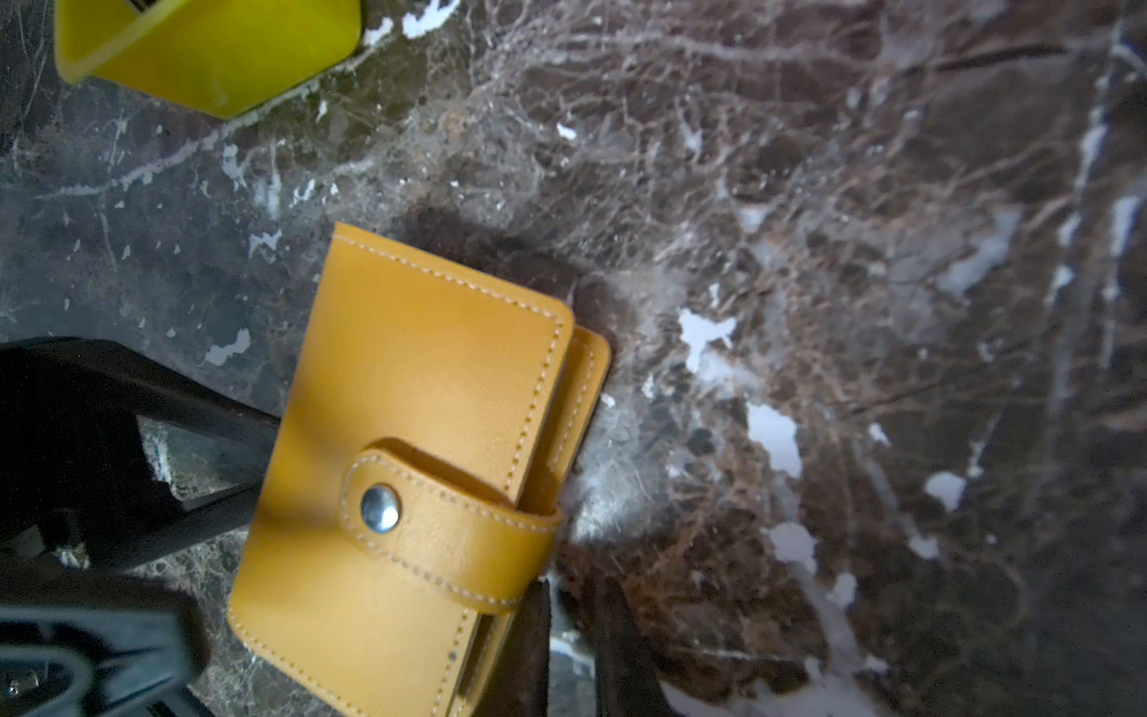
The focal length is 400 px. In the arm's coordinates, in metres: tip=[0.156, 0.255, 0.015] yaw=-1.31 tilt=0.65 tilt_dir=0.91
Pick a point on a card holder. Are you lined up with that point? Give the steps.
Card holder: at (451, 371)
Going straight down, the gripper lands at: (576, 589)
Offset right in the image ≈ -0.019 m
Offset up in the image ≈ 0.051 m
Image right, in the arm's axes = (cos(yaw), sin(yaw)) = (cos(-1.31), sin(-1.31)) = (0.258, -0.966)
Image up, in the arm's axes = (-sin(yaw), cos(yaw)) = (0.966, 0.258)
Move = offset right × image right + offset up × image up = -0.019 × (0.258, -0.966) + 0.051 × (0.966, 0.258) = (0.044, 0.032) m
Target = tip + move = (0.156, 0.255) + (0.044, 0.032) = (0.200, 0.287) m
Length of the move = √(0.044² + 0.032²) = 0.054 m
Lined up (within 0.02 m)? 0.054 ≥ 0.02, so no
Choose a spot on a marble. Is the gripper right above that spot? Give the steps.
Marble: at (826, 198)
Going straight down, the gripper lands at: (576, 589)
Offset right in the image ≈ 0.054 m
Offset up in the image ≈ 0.082 m
Image right, in the arm's axes = (cos(yaw), sin(yaw)) = (cos(-1.31), sin(-1.31)) = (0.258, -0.966)
Image up, in the arm's axes = (-sin(yaw), cos(yaw)) = (0.966, 0.258)
Move = offset right × image right + offset up × image up = 0.054 × (0.258, -0.966) + 0.082 × (0.966, 0.258) = (0.093, -0.031) m
Target = tip + move = (0.156, 0.255) + (0.093, -0.031) = (0.249, 0.224) m
Length of the move = √(0.093² + (-0.031)²) = 0.098 m
Lined up (within 0.02 m)? 0.098 ≥ 0.02, so no
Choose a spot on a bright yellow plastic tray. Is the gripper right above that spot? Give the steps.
Bright yellow plastic tray: at (212, 55)
Going straight down, the gripper lands at: (576, 589)
Offset right in the image ≈ -0.103 m
Offset up in the image ≈ 0.139 m
Image right, in the arm's axes = (cos(yaw), sin(yaw)) = (cos(-1.31), sin(-1.31)) = (0.258, -0.966)
Image up, in the arm's axes = (-sin(yaw), cos(yaw)) = (0.966, 0.258)
Move = offset right × image right + offset up × image up = -0.103 × (0.258, -0.966) + 0.139 × (0.966, 0.258) = (0.108, 0.135) m
Target = tip + move = (0.156, 0.255) + (0.108, 0.135) = (0.264, 0.390) m
Length of the move = √(0.108² + 0.135²) = 0.173 m
Lined up (within 0.02 m)? 0.173 ≥ 0.02, so no
